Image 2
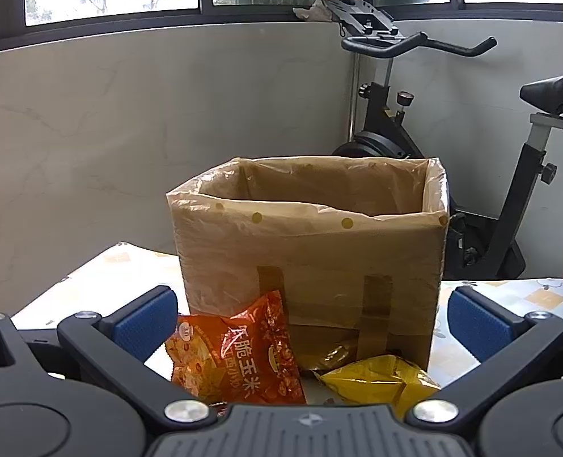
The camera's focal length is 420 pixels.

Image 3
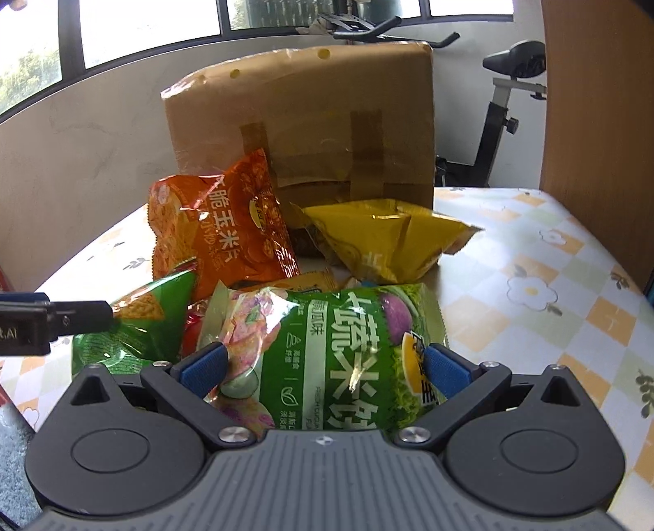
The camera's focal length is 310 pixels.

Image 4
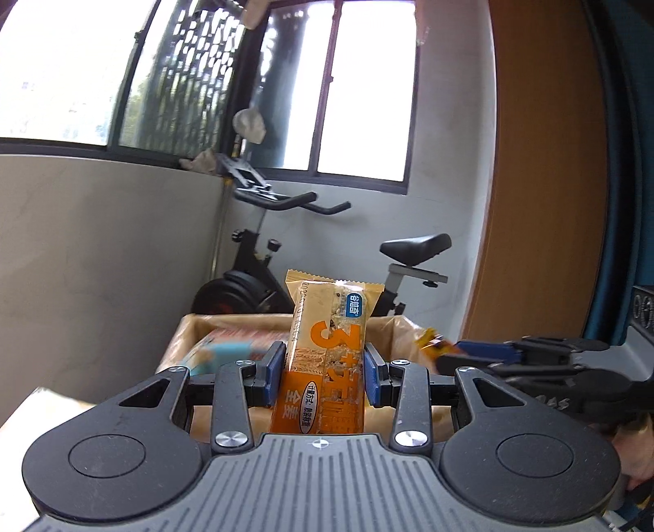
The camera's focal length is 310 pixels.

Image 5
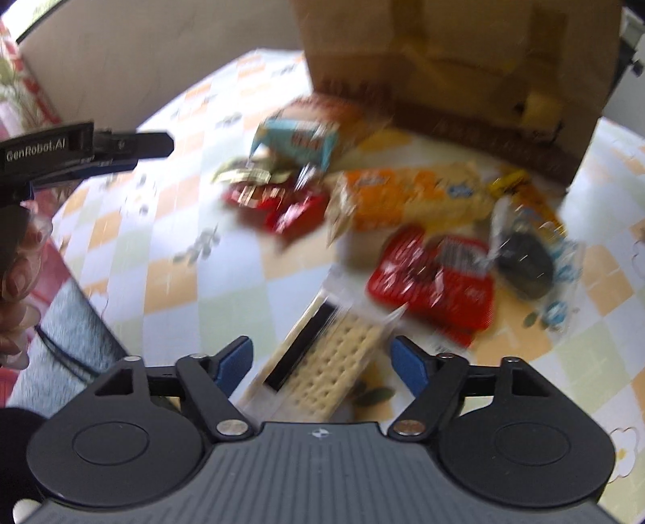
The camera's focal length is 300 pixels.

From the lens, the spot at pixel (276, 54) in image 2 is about sixty-one inches away.
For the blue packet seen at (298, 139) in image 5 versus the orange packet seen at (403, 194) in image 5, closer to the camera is the orange packet.
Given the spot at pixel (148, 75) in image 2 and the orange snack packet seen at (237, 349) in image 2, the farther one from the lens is the spot at pixel (148, 75) in image 2.
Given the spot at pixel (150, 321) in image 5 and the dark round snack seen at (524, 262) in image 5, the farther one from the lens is the spot at pixel (150, 321) in image 5.
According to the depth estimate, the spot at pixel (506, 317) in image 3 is ten inches from the camera.
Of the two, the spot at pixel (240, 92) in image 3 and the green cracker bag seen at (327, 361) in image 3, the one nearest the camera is the green cracker bag seen at (327, 361) in image 3.
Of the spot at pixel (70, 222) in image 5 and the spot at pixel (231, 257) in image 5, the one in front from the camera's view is the spot at pixel (231, 257) in image 5.
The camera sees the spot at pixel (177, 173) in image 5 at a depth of thirteen inches.
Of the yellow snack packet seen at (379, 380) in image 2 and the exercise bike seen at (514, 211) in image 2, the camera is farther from the exercise bike.
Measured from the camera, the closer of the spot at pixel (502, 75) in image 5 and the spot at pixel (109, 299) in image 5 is the spot at pixel (502, 75) in image 5.
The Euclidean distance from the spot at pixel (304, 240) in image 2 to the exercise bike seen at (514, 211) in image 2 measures thirty-five inches.
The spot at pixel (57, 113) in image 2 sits forty-six inches from the camera.
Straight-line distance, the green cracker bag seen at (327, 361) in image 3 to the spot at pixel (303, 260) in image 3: ten inches.
